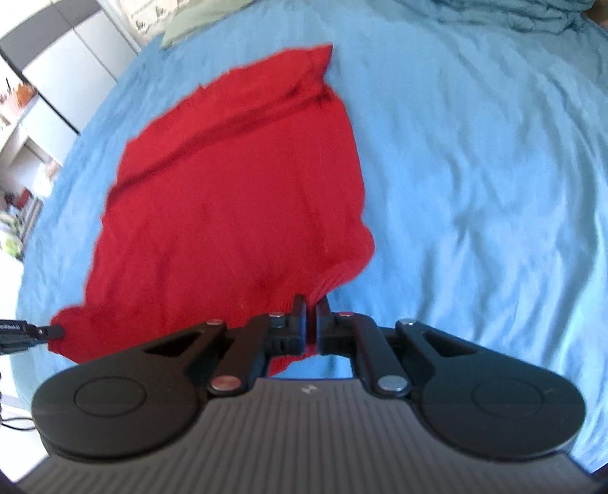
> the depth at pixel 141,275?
About 32.4 cm.
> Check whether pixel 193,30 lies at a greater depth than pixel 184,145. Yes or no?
Yes.
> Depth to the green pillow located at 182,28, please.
About 94.2 cm.
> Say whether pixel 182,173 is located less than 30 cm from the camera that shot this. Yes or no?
No.
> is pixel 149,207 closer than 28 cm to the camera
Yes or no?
No.
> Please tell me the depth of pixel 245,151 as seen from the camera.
About 36.1 cm.
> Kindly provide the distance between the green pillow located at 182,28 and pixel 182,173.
About 112.1 cm.
